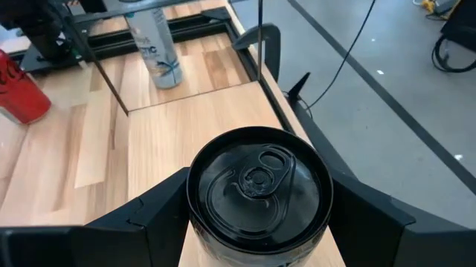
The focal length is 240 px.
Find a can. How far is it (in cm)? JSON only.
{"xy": [260, 191], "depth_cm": 8.9}
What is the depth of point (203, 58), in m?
0.490
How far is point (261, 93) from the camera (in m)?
0.355
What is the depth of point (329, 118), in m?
1.450
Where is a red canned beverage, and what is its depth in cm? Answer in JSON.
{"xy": [25, 104], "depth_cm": 38.4}
